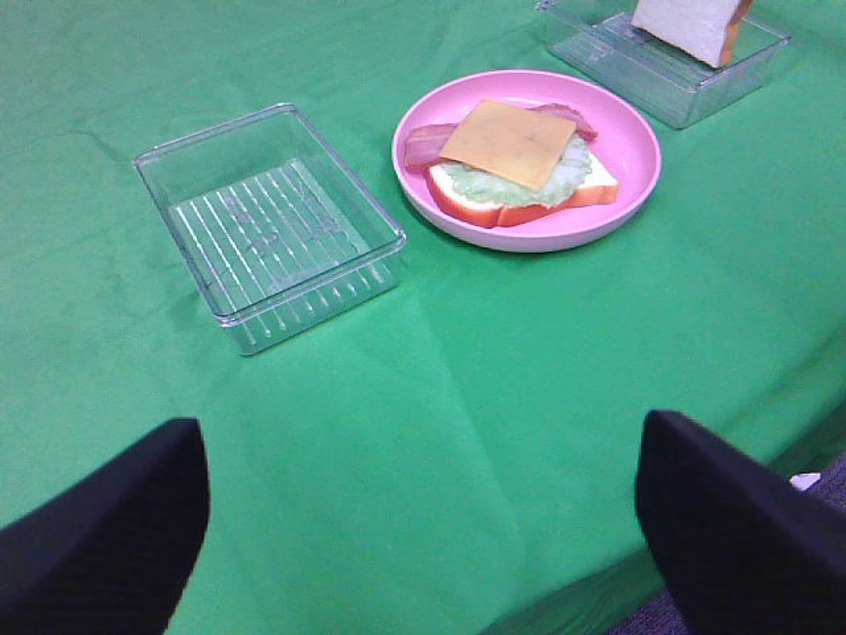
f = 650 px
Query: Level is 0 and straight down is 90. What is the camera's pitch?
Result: 52°
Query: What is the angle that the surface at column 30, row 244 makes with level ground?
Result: 0°
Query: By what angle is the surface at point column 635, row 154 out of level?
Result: 48°
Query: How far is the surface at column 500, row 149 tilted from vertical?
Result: 86°
